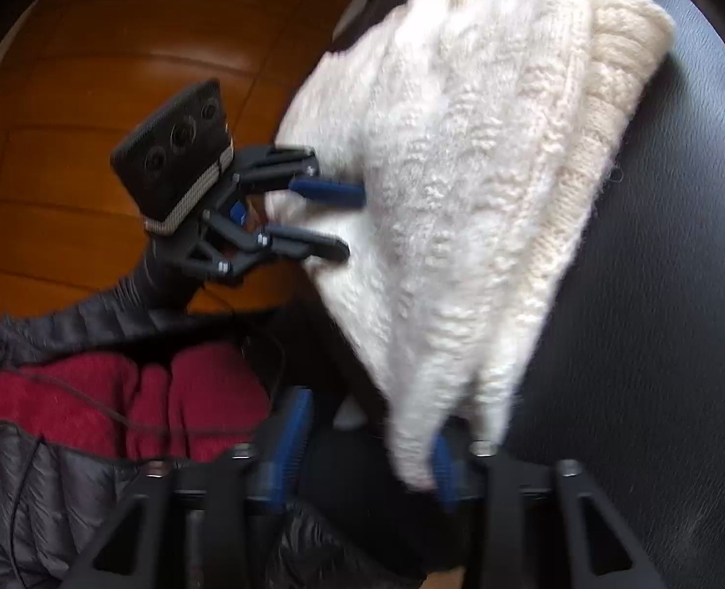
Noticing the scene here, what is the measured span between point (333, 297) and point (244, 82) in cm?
139.8

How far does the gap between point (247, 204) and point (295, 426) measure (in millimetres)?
178

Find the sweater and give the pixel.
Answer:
(470, 205)

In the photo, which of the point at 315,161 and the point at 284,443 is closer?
the point at 284,443

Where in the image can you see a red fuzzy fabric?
[124, 400]

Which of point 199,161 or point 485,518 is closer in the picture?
point 485,518

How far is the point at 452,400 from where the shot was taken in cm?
10.0

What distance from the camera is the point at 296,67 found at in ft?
3.604

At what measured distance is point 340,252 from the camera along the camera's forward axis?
0.161 metres

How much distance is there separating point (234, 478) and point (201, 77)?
1519 millimetres

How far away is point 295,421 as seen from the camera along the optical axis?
9.2 centimetres

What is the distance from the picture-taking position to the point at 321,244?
16.2 cm

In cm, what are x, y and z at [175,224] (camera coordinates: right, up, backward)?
(-12.4, 4.8, -16.9)

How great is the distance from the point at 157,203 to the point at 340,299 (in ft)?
0.424

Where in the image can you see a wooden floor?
(75, 117)

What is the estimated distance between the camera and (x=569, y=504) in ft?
0.155

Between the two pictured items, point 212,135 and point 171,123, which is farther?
point 212,135

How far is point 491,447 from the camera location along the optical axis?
7.4 centimetres

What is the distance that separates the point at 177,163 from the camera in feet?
0.489

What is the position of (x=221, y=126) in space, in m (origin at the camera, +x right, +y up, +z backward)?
(-0.097, 0.118, -0.168)
